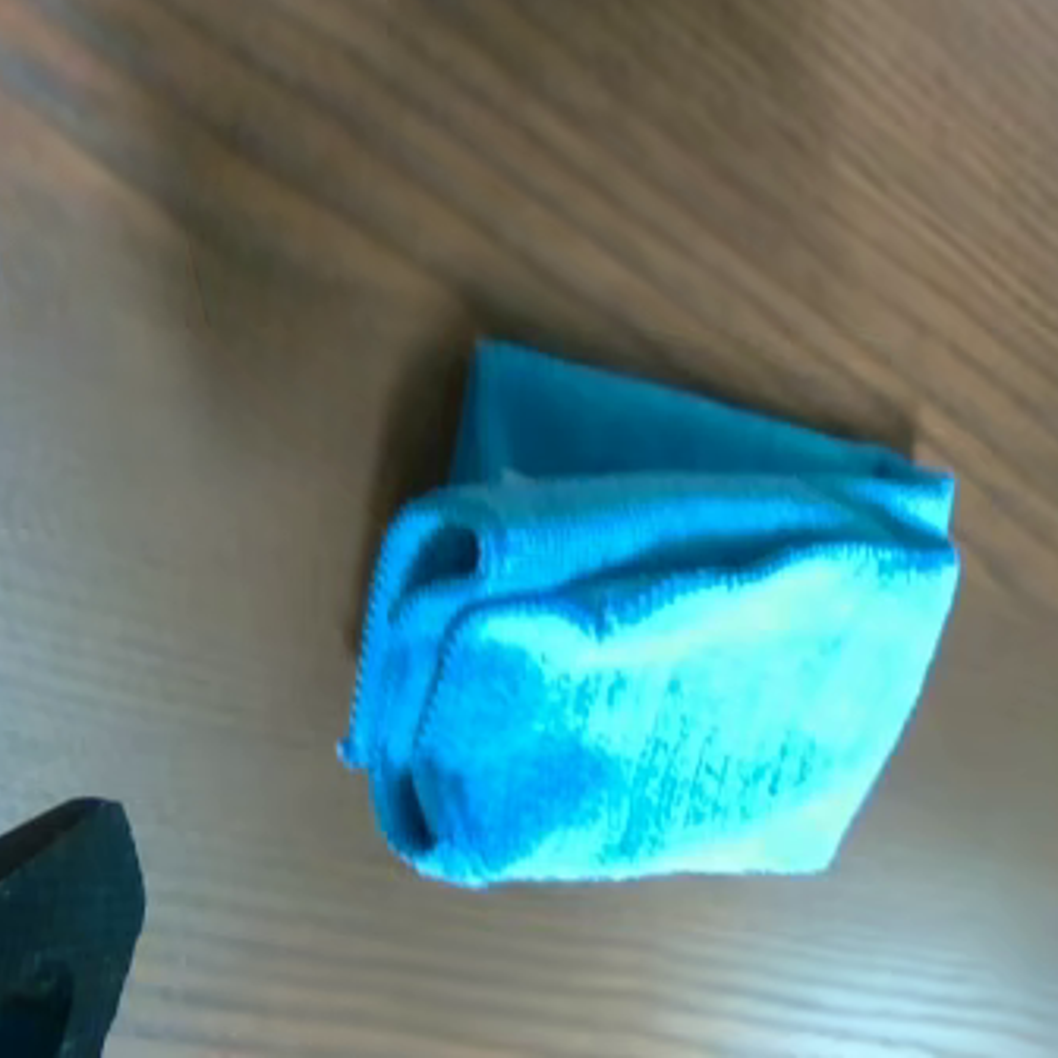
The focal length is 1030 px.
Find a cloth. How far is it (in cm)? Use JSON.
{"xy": [662, 599], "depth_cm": 21.0}
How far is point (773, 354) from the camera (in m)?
0.283
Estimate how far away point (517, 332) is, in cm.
24.5
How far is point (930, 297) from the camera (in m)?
0.305
